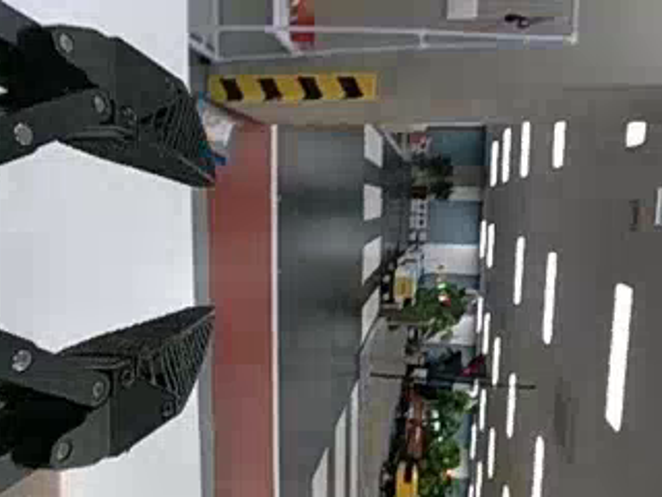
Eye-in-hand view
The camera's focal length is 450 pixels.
### Checking: how far is point 561,218 from my camera right now?
1: 5.63 metres
2: 11.28 metres
1

### If I'm looking through this camera, how far away is point 303,232?
1: 2.04 metres
2: 3.97 metres
2

### How far does point 466,201 lie from the point of view of this shot?
1: 7.53 metres
2: 14.73 metres
2

